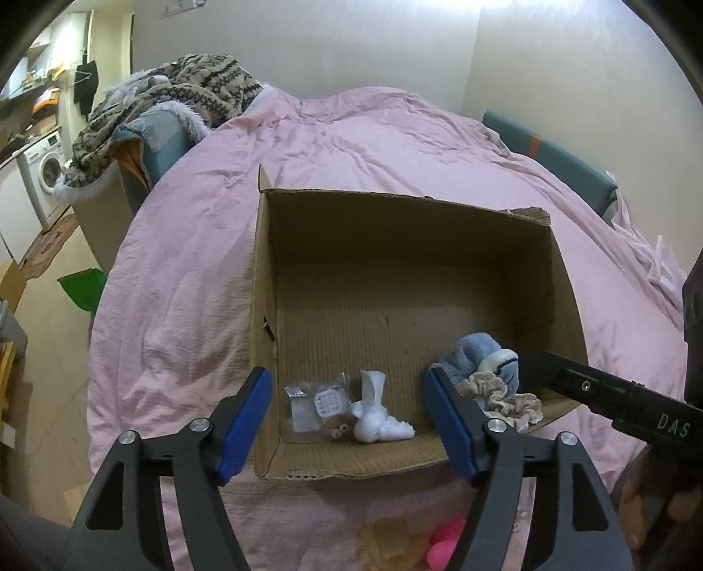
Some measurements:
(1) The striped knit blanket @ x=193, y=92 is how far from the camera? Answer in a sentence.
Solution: From where the picture was taken, the striped knit blanket @ x=193, y=92 is about 16.0 inches away.
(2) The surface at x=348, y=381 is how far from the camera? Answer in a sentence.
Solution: From where the picture was taken, the surface at x=348, y=381 is about 9.3 inches away.
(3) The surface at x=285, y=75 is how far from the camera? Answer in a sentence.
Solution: From where the picture was taken, the surface at x=285, y=75 is about 44.0 inches away.
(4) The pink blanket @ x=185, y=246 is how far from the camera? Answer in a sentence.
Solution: From where the picture was taken, the pink blanket @ x=185, y=246 is about 12.5 inches away.
